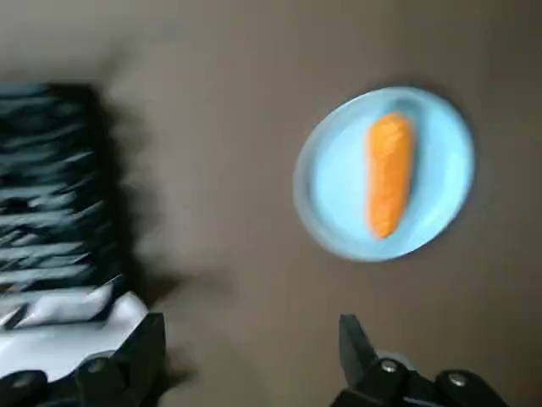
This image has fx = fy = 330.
the plate at (330, 175) width (real) ... 19.7 cm.
